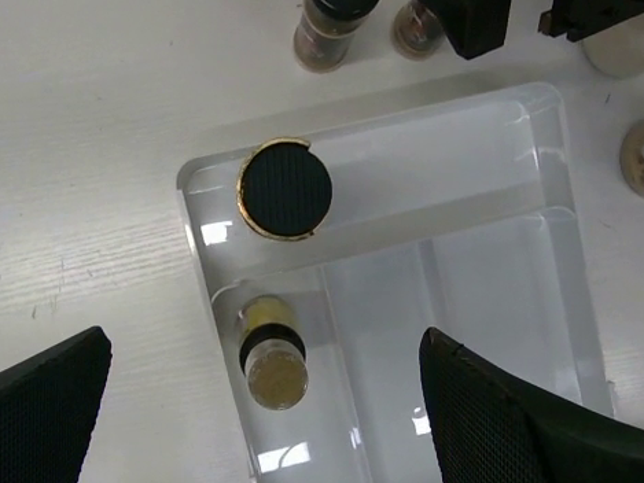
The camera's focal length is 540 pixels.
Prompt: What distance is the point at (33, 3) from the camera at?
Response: roughly 15 inches

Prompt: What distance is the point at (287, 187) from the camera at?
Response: roughly 9 inches

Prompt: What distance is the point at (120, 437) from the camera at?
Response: roughly 15 inches

